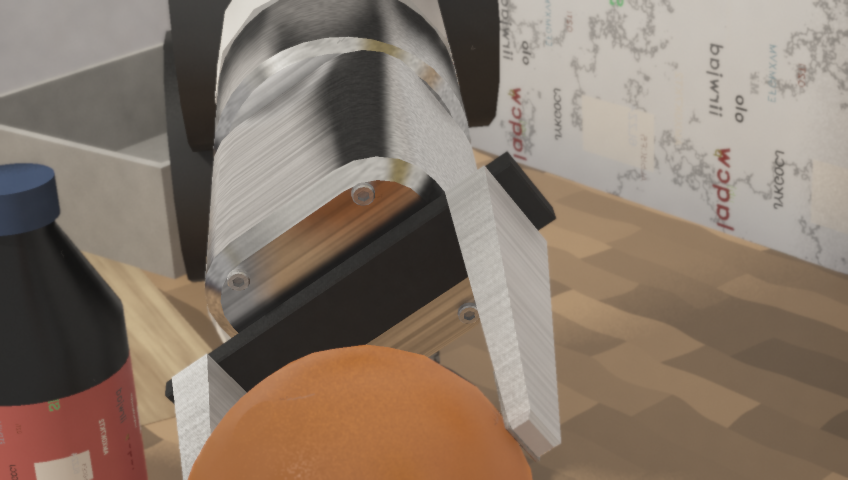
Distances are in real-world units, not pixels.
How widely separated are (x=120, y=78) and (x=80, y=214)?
17.5 centimetres

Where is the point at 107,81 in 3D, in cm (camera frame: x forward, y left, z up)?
(98.0, 20.0, 10.0)

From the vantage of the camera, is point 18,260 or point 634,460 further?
point 634,460

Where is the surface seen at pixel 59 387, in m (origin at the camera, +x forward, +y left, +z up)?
(0.479, 0.112, -0.045)

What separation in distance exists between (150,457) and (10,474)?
0.148 metres

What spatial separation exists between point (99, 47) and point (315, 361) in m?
2.858

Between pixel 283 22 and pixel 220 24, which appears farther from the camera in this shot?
pixel 220 24

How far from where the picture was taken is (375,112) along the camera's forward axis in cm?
34.8

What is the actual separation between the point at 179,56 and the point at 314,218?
0.444ft

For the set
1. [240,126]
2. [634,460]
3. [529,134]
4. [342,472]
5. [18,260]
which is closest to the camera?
[342,472]

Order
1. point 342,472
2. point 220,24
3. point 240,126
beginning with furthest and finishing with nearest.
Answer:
point 220,24, point 240,126, point 342,472

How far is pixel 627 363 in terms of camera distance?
0.687m

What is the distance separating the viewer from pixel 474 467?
0.822ft

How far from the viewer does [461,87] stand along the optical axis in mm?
467

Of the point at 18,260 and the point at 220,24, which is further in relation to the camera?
the point at 18,260

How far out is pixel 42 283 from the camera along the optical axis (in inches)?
18.78

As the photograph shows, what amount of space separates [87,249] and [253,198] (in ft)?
1.700

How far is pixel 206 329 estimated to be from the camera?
745 mm

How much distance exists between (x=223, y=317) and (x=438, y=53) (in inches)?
4.03

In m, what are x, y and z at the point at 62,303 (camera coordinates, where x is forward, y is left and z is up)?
(0.479, 0.111, -0.020)

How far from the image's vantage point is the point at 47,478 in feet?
1.601

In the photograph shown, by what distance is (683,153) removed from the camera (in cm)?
88.3

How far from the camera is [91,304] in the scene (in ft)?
1.597
